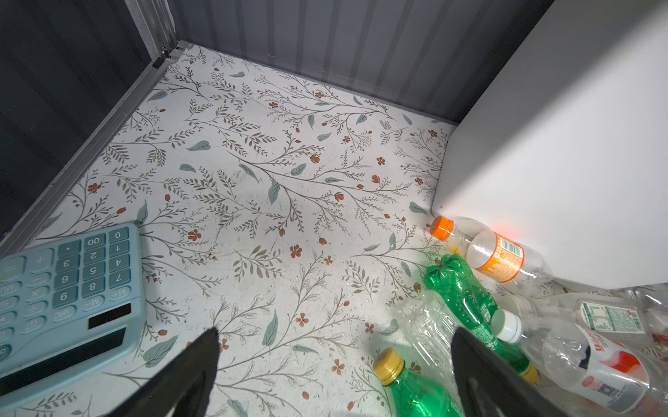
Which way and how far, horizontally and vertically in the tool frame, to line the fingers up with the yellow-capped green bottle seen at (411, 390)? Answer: right 3.1 inches, then down 6.6 inches
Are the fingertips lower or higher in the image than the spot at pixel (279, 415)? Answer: higher
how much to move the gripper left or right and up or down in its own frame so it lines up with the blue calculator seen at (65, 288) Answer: left 10.1 inches, then down 3.1 inches
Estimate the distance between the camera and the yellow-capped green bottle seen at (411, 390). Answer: 9.2 inches
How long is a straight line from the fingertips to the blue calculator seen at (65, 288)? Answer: 11.5 inches
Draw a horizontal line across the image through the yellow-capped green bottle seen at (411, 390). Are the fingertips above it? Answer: yes
